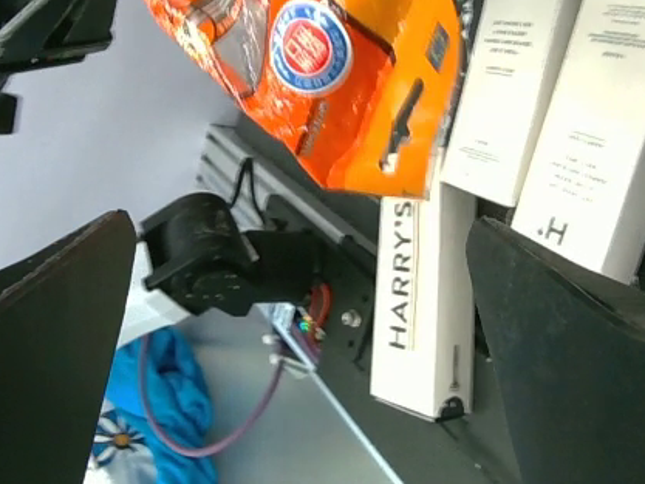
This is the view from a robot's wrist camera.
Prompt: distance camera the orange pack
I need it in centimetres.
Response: 15.4

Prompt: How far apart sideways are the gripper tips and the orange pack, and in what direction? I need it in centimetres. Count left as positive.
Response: -1.1

